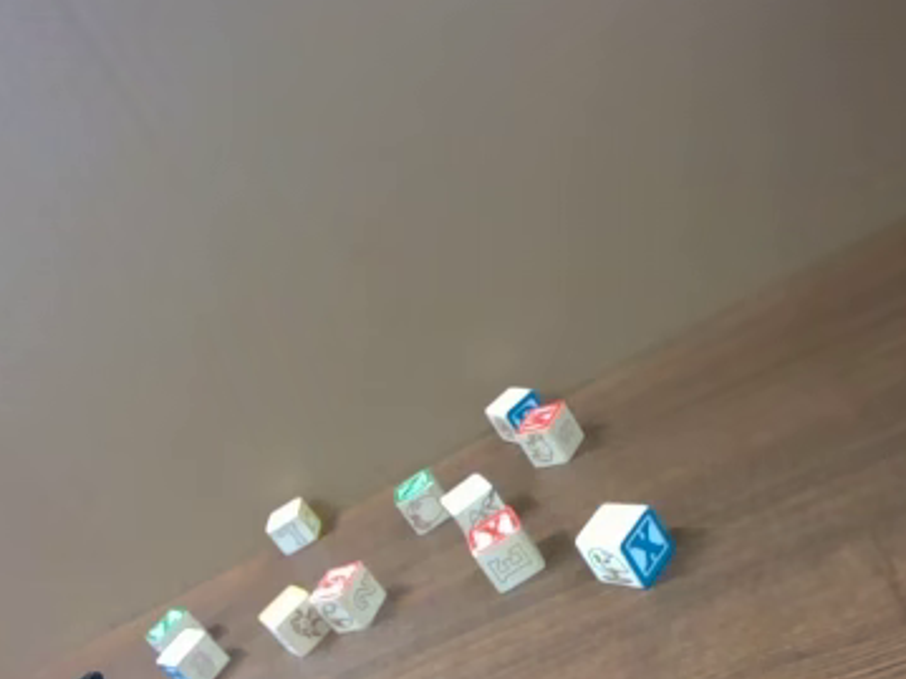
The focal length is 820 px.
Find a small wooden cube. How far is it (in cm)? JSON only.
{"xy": [349, 594], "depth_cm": 51.7}
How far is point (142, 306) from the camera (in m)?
0.631
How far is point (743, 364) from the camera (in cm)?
53.9
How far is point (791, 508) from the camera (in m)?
0.397
